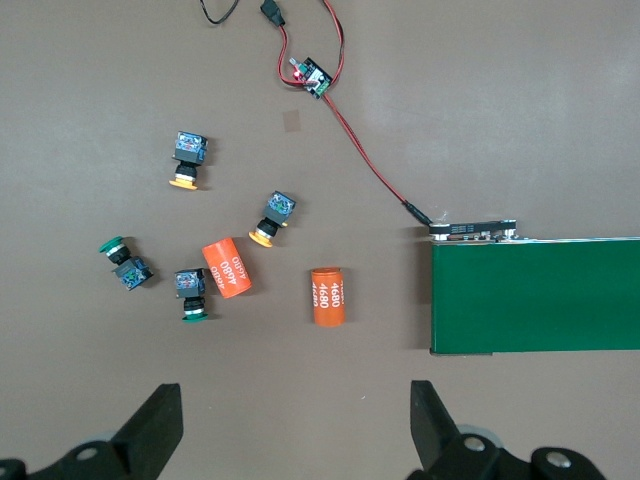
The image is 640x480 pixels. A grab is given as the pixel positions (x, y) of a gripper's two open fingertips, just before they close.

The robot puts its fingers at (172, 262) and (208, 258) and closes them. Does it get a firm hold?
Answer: No

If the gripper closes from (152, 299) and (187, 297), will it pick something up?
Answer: No

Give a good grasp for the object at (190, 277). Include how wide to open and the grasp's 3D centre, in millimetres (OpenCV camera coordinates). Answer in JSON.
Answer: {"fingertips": [[169, 297], [221, 292]], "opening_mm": 83, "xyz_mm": [-196, 78, 595]}

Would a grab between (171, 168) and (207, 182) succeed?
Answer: Yes

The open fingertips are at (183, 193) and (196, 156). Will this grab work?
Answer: No

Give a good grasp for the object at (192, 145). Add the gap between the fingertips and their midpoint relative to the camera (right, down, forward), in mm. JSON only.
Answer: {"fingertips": [[169, 157], [213, 163]], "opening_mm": 66, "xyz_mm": [-193, -123, 566]}

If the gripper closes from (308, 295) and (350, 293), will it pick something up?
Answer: Yes

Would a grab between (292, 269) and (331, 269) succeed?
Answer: No

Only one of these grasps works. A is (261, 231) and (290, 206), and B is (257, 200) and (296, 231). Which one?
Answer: B

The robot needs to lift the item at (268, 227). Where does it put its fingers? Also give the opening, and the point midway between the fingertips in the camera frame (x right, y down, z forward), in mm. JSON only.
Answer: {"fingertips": [[259, 209], [292, 228]], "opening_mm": 56, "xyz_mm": [-70, -37, 572]}

